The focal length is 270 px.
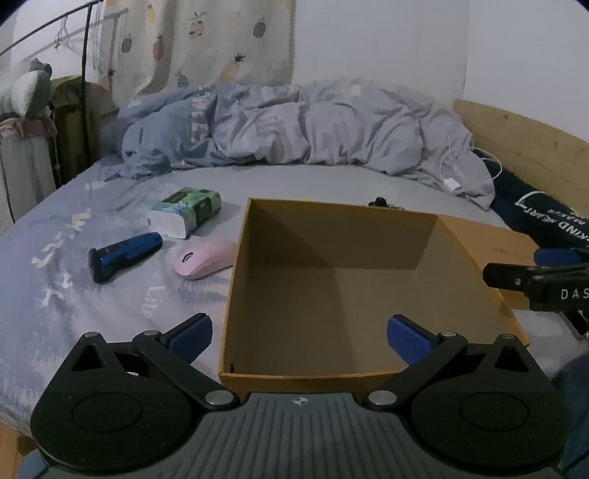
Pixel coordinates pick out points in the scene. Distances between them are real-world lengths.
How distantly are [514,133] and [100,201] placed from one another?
1549mm

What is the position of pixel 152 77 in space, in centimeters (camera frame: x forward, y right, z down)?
(99.4, -73.5, -85.8)

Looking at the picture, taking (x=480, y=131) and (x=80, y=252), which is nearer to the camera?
(x=80, y=252)

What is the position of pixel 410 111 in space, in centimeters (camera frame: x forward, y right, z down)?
(95.4, 43.5, -57.5)

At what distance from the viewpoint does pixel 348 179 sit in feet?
2.63

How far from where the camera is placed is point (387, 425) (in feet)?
0.16

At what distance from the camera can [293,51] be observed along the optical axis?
42.29 inches

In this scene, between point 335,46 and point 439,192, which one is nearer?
point 439,192

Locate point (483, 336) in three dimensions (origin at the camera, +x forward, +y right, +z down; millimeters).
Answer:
(256, 206, 95)

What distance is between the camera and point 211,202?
51.1 cm

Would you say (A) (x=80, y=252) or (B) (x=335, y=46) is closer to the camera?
(A) (x=80, y=252)

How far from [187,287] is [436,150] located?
3.383ft

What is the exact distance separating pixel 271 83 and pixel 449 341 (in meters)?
1.36

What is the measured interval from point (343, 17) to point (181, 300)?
56.50 inches

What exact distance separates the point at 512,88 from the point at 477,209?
2.564 feet

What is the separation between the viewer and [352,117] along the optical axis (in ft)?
2.98

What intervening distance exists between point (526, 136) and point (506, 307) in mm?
1085

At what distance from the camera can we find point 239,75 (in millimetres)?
1093

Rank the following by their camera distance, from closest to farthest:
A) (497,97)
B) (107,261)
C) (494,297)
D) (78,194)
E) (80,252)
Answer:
1. (494,297)
2. (107,261)
3. (80,252)
4. (78,194)
5. (497,97)

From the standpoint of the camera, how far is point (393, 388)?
60mm

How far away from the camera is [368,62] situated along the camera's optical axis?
3.680ft

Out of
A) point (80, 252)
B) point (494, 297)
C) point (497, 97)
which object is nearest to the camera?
point (494, 297)

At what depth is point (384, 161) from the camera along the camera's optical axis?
0.88 meters
